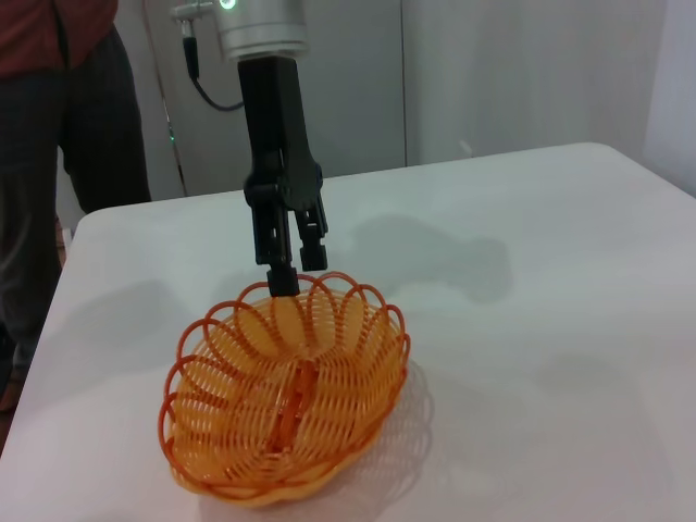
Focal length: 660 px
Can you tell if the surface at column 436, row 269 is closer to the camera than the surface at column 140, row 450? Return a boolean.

False

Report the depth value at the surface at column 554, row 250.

The camera is 59.7cm from the surface at column 554, row 250.

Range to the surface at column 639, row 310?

It's roughly 51.5cm from the lens.

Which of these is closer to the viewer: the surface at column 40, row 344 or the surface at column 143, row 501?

I'd say the surface at column 143, row 501.

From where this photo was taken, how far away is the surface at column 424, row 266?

Close to 58.0cm.

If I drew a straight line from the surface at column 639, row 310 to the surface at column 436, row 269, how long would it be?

My estimate is 16.4cm.

